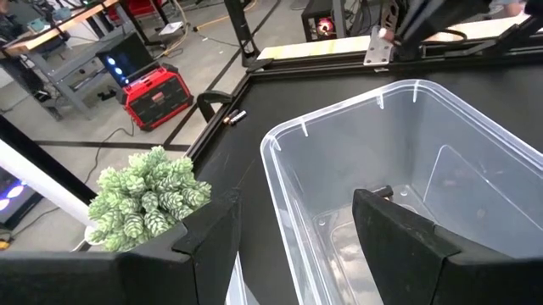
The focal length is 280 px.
How far across, left or right, is the green plant located at (145,195) from the jaws (cm)? Format: JSON Use signs: + is right.
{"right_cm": -16.5}
How deep is the green plant located at (145,195) relative to the fingertips, in the gripper's pointing direction (cm)? Format: JSON
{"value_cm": 19.5}
